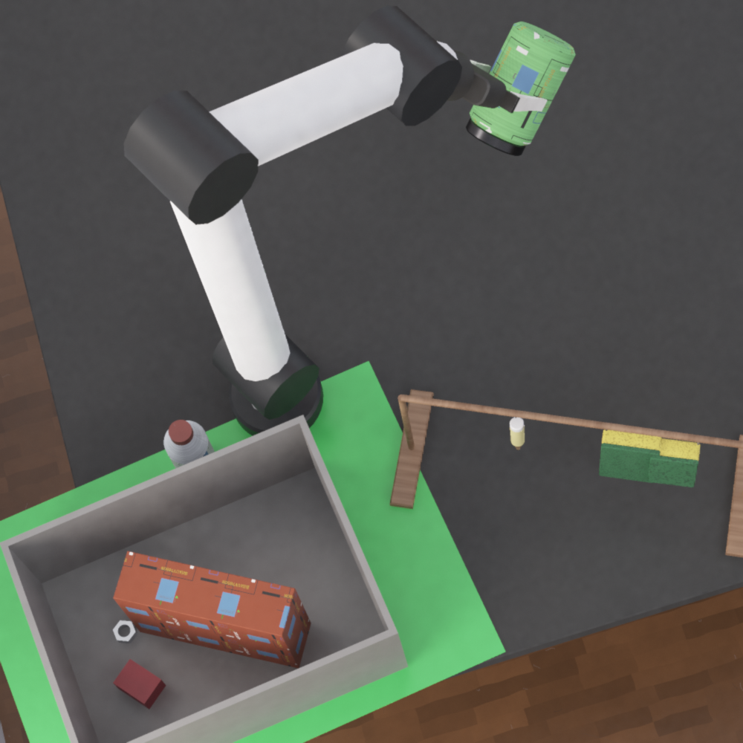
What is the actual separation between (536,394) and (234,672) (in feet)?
1.747

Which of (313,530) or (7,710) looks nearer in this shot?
(313,530)

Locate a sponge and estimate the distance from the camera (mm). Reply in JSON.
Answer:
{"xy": [675, 464], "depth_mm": 2354}

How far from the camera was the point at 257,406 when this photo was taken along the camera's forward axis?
2.468m

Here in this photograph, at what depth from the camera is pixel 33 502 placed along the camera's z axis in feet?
11.475

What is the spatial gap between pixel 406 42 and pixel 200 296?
0.630 m

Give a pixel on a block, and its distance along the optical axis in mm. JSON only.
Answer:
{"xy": [139, 683], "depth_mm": 2444}

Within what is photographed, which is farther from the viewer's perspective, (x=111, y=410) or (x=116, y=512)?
(x=111, y=410)

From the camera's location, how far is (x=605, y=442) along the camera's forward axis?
235.9cm

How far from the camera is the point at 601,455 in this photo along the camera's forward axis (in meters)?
2.386

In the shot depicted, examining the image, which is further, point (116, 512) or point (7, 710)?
point (7, 710)

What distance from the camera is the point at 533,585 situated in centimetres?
248.4

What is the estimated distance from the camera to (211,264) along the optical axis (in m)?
2.132

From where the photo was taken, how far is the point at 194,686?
247.0 centimetres

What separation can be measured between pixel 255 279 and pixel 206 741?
0.586 metres

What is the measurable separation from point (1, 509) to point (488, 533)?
1275 millimetres

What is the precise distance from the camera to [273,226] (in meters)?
2.704

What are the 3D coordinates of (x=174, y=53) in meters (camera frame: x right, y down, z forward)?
(-0.282, -0.456, 2.821)

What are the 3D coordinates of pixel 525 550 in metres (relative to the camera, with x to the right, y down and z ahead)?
(0.196, 0.227, 2.502)
